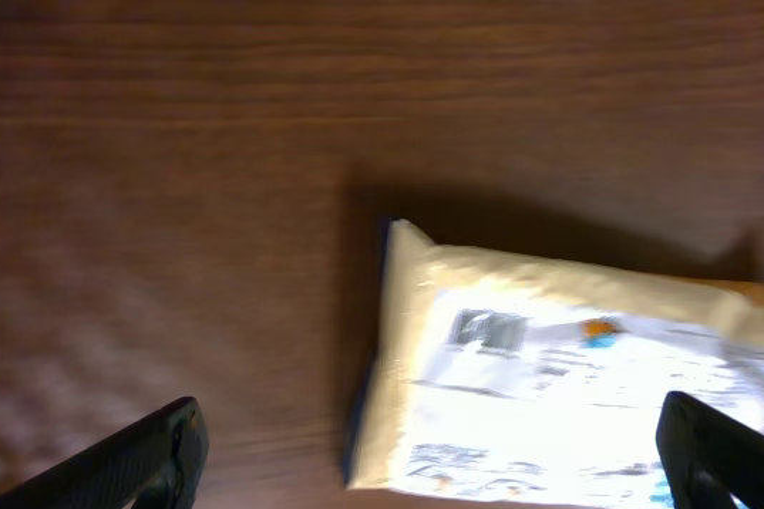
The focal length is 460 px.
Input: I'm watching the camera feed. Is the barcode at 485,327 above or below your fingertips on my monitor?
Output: above
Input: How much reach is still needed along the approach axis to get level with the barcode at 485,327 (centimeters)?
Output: 7.3
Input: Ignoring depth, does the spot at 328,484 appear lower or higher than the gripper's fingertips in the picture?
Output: lower
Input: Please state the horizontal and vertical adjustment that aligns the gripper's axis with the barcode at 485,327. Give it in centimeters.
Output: 1.9 right; 2.7 down
